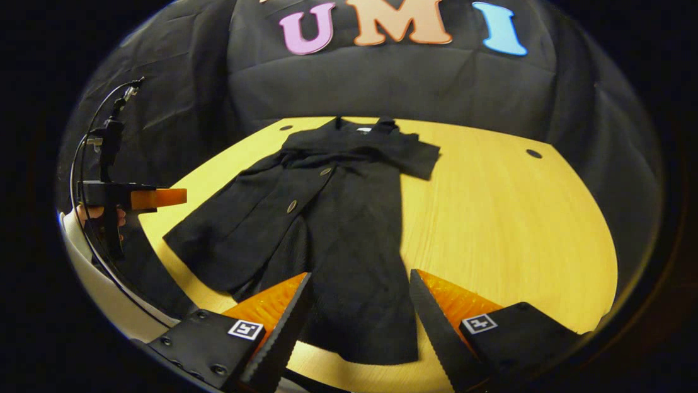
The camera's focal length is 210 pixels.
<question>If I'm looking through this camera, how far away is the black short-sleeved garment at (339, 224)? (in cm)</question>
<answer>About 27.1 centimeters from the camera.</answer>
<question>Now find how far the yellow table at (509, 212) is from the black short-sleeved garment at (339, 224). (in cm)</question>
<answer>About 26.4 centimeters, straight-line.</answer>
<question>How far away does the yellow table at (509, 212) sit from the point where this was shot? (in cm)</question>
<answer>Estimated at 25.4 centimeters.</answer>
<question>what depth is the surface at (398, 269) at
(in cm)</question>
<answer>Looks like 20.9 centimeters.</answer>
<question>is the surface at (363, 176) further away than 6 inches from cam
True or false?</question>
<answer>True</answer>
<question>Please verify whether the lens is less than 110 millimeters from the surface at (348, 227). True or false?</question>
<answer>False</answer>
